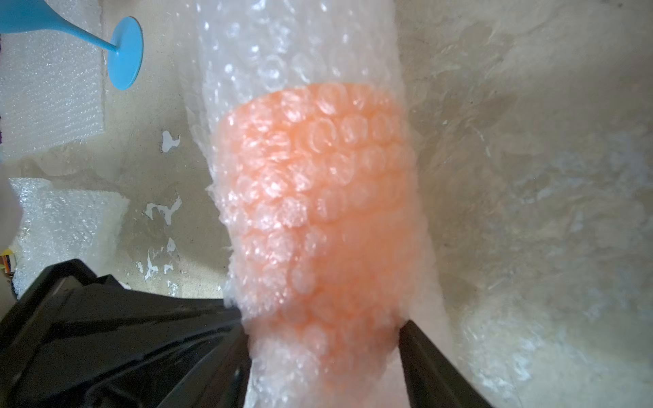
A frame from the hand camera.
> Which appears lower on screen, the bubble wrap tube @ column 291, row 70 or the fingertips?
The fingertips
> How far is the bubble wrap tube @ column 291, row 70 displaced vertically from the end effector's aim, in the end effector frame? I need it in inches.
3.6 inches up
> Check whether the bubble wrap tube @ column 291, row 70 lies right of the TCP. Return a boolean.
False
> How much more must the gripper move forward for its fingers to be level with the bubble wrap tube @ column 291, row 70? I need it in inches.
Approximately 0.7 inches
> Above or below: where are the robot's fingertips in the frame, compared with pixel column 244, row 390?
Above
